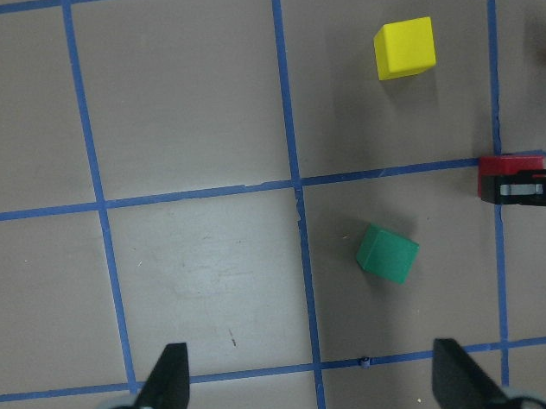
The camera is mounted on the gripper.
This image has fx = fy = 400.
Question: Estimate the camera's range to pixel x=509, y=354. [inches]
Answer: 20.0 in.

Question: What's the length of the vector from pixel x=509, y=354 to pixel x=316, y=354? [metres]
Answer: 0.247 m.

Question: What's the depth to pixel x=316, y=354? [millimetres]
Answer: 510 mm.

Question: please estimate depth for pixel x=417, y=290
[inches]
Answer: 19.6 in.

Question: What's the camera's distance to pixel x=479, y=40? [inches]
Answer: 18.1 in.

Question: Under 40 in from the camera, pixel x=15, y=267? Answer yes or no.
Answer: Yes.

